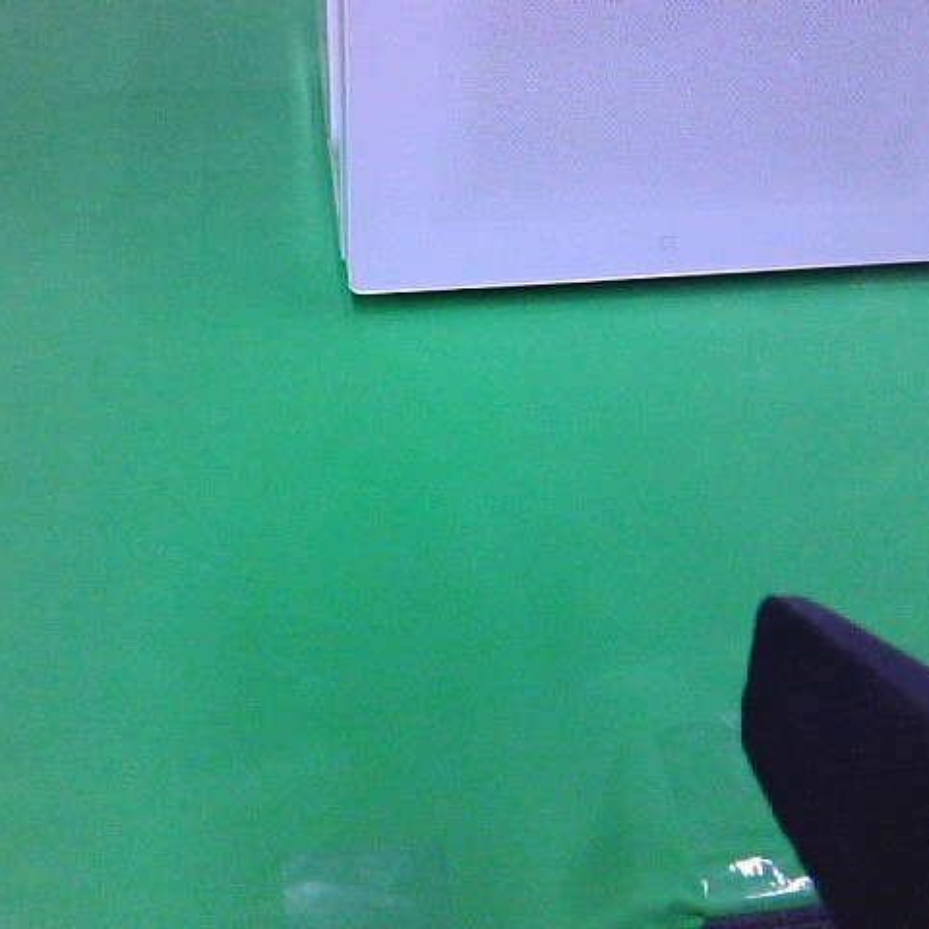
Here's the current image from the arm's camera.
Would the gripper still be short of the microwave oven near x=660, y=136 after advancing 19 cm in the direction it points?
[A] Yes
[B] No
[A]

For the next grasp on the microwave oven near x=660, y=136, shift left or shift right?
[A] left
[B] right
[B]

